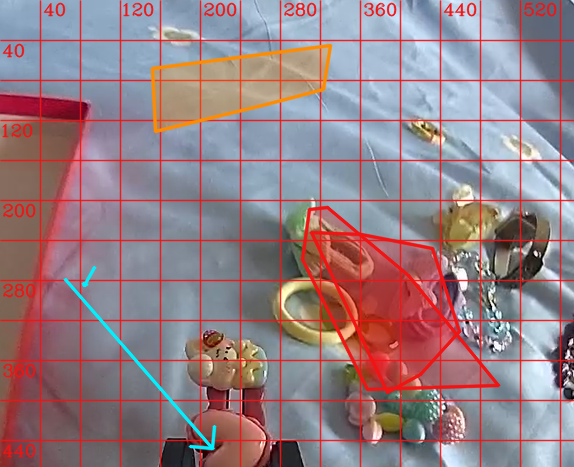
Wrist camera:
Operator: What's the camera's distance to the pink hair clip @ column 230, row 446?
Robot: 107 mm
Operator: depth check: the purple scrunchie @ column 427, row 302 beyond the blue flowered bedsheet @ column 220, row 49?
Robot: no
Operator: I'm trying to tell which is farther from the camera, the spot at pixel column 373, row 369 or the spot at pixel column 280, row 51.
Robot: the spot at pixel column 280, row 51
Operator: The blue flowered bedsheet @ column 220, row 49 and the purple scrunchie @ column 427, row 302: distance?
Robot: 288 mm
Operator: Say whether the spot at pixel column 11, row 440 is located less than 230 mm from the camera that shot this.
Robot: yes
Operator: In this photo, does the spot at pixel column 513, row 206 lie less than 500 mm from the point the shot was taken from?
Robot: yes
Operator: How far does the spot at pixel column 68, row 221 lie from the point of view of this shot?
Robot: 250 mm
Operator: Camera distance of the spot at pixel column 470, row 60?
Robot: 587 mm
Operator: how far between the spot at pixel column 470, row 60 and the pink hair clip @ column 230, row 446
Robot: 596 mm
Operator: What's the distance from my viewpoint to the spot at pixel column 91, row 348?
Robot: 195 mm
